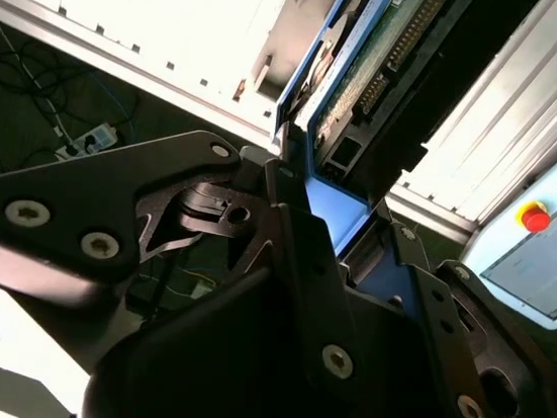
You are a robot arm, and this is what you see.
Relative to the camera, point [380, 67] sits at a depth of 0.118 m.
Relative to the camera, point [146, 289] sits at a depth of 1.743 m.
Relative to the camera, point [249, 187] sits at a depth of 0.114 m.
